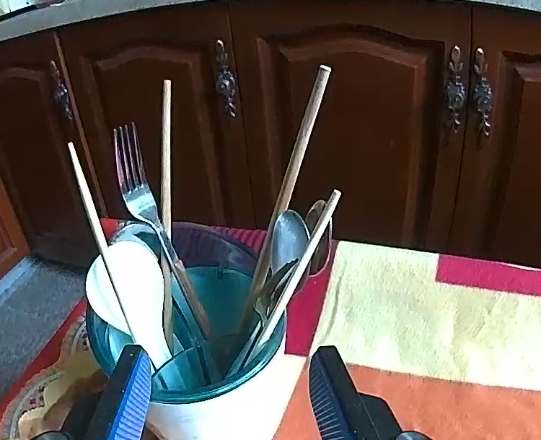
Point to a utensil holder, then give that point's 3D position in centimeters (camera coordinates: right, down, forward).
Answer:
(210, 404), at (-3.0, 9.8, 22.1)

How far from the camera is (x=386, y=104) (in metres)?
0.713

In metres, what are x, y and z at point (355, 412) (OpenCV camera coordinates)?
(0.020, 0.042, 0.091)

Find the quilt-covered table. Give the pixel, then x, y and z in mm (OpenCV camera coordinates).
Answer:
(470,383), at (171, 133, 329)

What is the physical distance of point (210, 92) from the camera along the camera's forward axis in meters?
0.801

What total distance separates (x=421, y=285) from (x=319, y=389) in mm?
289

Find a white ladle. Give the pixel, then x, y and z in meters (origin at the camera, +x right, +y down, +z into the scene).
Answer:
(132, 289), at (-0.087, 0.043, 0.269)

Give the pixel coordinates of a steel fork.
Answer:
(136, 181)

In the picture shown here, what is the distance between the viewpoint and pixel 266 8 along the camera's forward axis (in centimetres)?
67.9

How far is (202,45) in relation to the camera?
752 millimetres

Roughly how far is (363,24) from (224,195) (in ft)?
1.487

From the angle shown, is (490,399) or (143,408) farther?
(490,399)

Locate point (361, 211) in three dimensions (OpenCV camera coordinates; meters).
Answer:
(0.176, -0.017, 0.847)

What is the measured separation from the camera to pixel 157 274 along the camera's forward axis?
0.287 metres

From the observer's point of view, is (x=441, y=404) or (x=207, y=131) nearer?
(x=441, y=404)

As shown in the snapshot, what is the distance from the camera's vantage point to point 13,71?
90.5 centimetres

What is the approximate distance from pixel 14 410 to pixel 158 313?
203mm

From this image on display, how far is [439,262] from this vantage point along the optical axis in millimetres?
379

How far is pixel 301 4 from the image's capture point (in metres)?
0.659

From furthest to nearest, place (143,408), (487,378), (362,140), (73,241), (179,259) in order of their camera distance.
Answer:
1. (73,241)
2. (362,140)
3. (487,378)
4. (179,259)
5. (143,408)

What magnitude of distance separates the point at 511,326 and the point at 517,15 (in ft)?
1.590
